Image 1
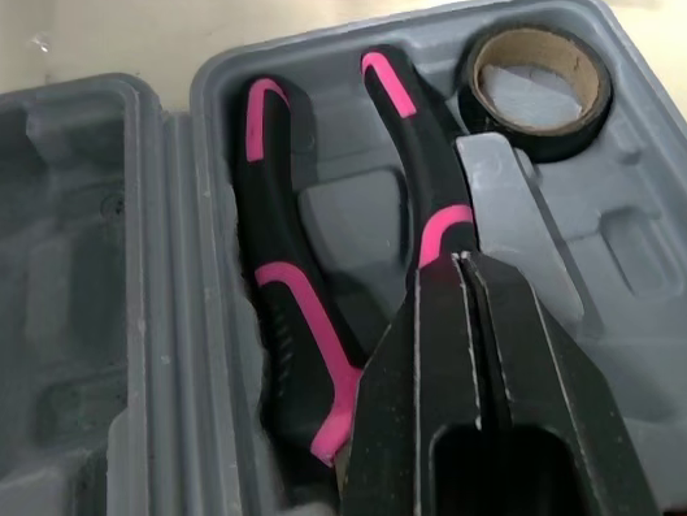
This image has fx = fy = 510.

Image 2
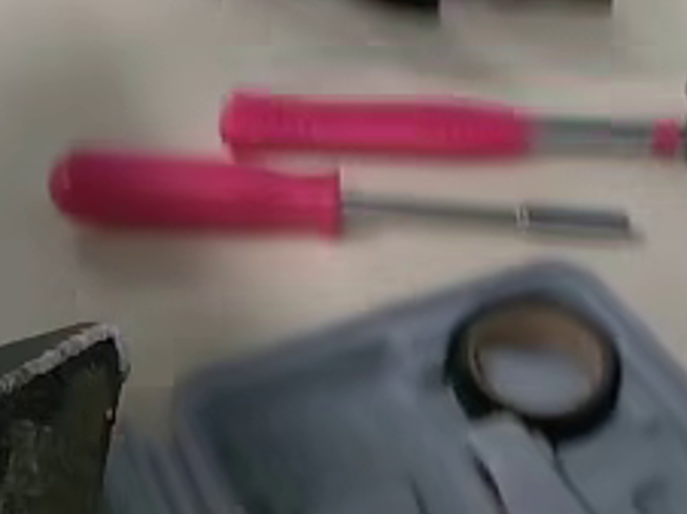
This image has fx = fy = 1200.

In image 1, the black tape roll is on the right.
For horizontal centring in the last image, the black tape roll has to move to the left.
